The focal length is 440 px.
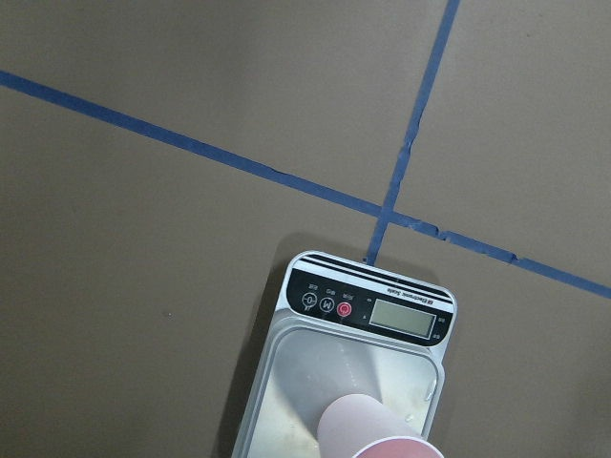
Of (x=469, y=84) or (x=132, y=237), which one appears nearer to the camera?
(x=132, y=237)

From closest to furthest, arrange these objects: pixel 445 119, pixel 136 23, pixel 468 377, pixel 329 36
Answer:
1. pixel 136 23
2. pixel 329 36
3. pixel 445 119
4. pixel 468 377

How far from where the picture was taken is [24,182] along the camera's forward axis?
1.052 ft

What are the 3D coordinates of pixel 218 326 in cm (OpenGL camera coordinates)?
(-7.0, -7.6, -35.6)

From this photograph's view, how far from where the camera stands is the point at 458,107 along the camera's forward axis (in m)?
0.374

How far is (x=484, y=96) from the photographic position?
377 millimetres

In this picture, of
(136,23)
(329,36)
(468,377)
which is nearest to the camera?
(136,23)

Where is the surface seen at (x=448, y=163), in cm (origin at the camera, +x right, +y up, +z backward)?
(12.1, 5.8, -37.7)

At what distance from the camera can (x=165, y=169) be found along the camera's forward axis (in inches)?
13.28

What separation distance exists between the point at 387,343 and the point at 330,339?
46 millimetres

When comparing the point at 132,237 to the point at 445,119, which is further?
the point at 445,119

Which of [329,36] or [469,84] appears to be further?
[469,84]

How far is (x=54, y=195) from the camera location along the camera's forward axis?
1.067ft

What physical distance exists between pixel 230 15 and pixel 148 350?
0.265 m

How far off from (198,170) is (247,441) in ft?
0.687

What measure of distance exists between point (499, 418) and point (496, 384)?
34 millimetres

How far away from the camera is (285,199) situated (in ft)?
1.168

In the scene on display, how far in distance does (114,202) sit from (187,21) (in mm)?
146

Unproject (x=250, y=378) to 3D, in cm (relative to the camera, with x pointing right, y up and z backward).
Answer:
(-4.5, -12.1, -36.5)

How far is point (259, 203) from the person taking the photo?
0.353 meters

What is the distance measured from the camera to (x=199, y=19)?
0.331 meters

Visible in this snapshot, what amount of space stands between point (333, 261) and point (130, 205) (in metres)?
0.161

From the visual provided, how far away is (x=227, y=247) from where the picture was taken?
0.351 metres
